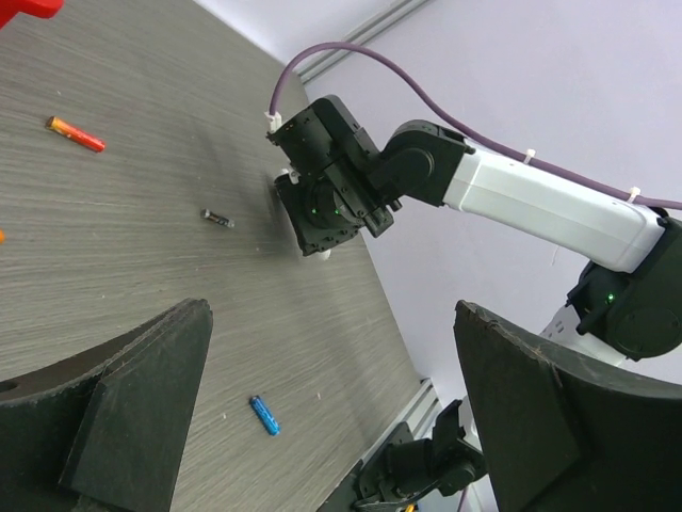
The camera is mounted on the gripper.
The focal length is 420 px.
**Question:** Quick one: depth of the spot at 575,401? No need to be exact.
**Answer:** 7cm

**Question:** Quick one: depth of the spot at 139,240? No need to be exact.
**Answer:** 37cm

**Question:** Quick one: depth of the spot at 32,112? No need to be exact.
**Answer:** 32cm

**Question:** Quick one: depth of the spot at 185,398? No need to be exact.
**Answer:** 12cm

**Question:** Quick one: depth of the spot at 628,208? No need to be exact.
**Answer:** 35cm

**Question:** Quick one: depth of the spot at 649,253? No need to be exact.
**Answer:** 35cm

